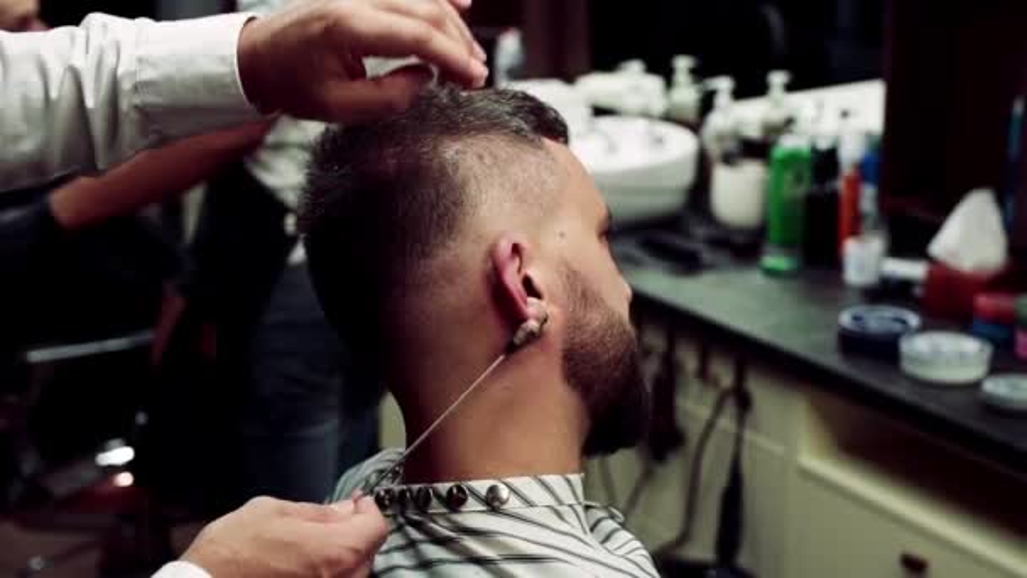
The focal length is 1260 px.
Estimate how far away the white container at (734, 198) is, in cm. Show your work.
Endpoints: (742, 159), (742, 229)
Actual span ≈ 16.0 cm
Apparent span = 229 - 159 = 70 px
Distance = focal length × actual span / apparent span = 1260 × 16.0 / 70 = 288.0 cm
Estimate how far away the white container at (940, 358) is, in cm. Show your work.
Endpoints: (899, 356), (993, 356)
Actual span ≈ 15.6 cm
Apparent span = 993 - 899 = 94 px
Distance = focal length × actual span / apparent span = 1260 × 15.6 / 94 = 209.1 cm
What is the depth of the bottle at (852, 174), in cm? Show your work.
Endpoints: (842, 111), (841, 252)
Actual span ≈ 29.9 cm
Apparent span = √((842 - 841)² + (252 - 111)²) = 141 px
Distance = focal length × actual span / apparent span = 1260 × 29.9 / 141 = 267.2 cm
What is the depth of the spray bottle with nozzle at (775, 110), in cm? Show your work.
Endpoints: (774, 69), (773, 141)
Actual span ≈ 16.8 cm
Apparent span = √((774 - 773)² + (141 - 69)²) = 72 px
Distance = focal length × actual span / apparent span = 1260 × 16.8 / 72 = 294.0 cm
